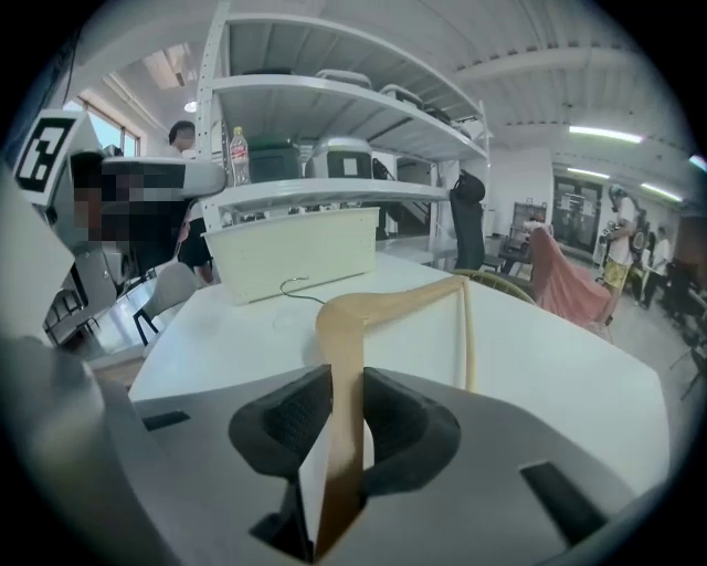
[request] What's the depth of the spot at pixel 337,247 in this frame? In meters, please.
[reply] 0.332 meters
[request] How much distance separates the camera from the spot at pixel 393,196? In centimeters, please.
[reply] 80.3 centimeters
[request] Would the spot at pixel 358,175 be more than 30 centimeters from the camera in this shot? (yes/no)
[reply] Yes
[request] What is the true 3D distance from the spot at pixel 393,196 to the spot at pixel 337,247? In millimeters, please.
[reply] 663 millimeters
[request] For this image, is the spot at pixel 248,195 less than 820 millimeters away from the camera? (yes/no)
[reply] Yes
